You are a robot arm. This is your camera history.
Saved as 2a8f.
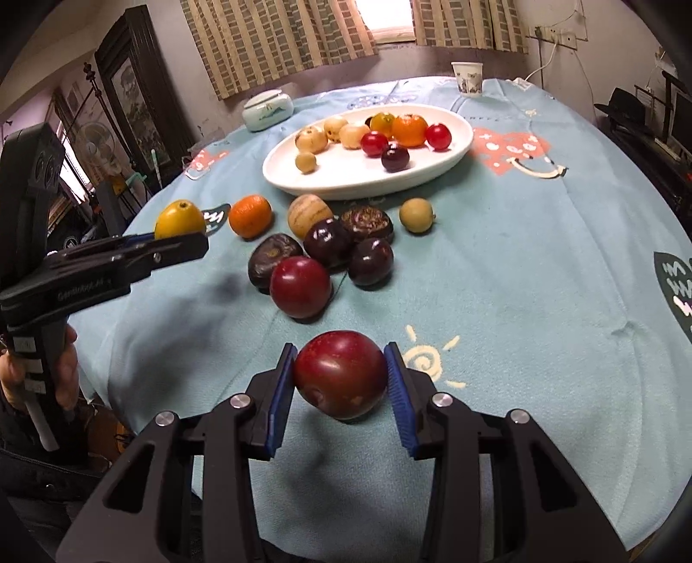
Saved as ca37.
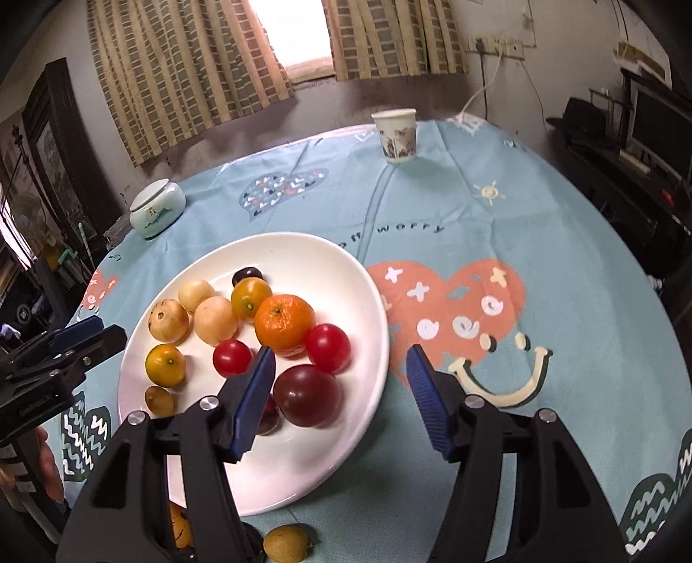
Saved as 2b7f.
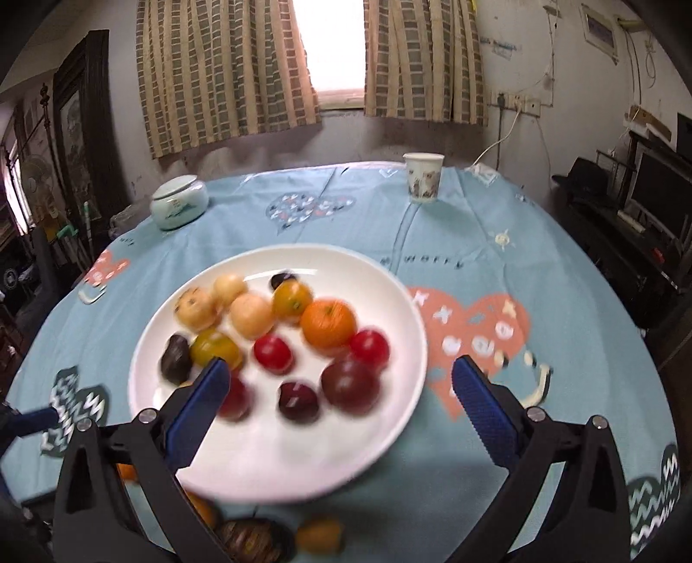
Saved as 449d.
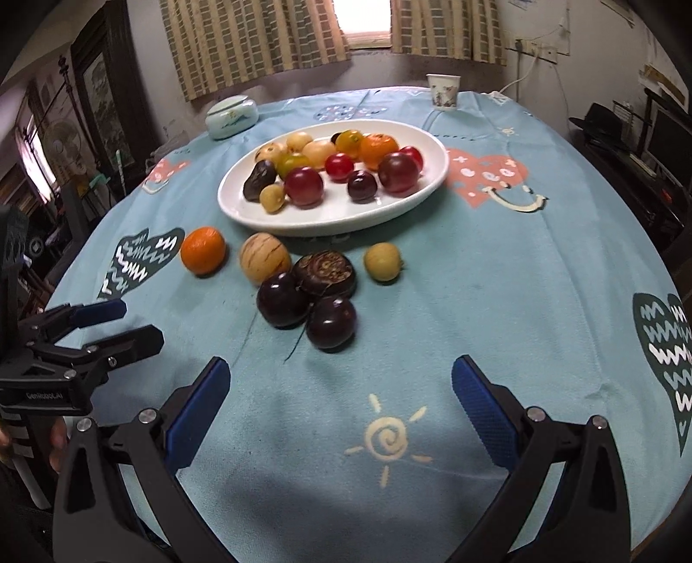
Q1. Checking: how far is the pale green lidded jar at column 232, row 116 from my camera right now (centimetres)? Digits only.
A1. 48.8

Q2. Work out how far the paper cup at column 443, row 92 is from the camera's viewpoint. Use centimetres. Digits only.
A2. 41.7

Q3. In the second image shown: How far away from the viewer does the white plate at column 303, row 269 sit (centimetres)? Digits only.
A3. 24.5

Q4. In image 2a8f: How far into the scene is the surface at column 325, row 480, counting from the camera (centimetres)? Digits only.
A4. 10.4

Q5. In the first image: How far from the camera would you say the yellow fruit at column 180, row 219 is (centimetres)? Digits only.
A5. 14.6

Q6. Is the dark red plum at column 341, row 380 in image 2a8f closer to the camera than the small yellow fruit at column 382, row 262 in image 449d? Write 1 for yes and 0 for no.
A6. 1

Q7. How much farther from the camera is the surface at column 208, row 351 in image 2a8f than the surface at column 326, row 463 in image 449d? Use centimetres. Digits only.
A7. 5.9

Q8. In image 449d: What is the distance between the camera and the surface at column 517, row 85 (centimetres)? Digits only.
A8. 72.8

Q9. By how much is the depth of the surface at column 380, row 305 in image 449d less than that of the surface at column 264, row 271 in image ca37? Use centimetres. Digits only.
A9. 8.3

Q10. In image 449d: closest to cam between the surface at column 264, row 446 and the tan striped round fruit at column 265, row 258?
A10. surface at column 264, row 446

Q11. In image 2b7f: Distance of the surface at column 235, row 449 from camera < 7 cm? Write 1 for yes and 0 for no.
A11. 0

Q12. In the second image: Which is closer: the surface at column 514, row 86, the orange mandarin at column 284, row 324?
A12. orange mandarin at column 284, row 324

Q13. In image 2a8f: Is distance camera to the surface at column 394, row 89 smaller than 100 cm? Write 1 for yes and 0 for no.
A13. 1

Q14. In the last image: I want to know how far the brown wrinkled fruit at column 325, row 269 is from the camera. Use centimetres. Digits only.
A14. 17.8

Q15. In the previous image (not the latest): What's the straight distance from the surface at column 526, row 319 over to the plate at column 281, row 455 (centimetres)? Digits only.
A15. 24.7

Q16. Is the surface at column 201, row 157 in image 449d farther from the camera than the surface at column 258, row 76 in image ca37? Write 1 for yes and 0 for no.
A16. 0

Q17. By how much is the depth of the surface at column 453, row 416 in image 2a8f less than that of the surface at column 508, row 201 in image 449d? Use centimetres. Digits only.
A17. 16.1

